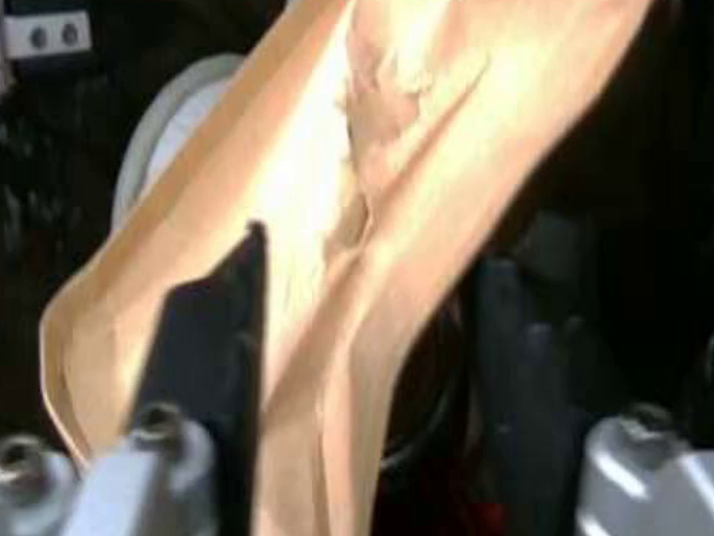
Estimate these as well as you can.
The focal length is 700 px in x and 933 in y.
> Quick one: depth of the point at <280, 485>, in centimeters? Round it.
Its depth is about 14 centimeters.
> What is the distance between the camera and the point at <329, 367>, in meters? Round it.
I'd say 0.14 meters.
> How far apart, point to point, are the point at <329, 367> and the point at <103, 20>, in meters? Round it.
Roughly 0.15 meters.
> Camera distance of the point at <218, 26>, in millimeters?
The depth is 257 millimeters.
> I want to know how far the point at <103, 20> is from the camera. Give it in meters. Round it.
That's 0.24 meters.
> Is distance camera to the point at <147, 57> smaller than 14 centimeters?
no
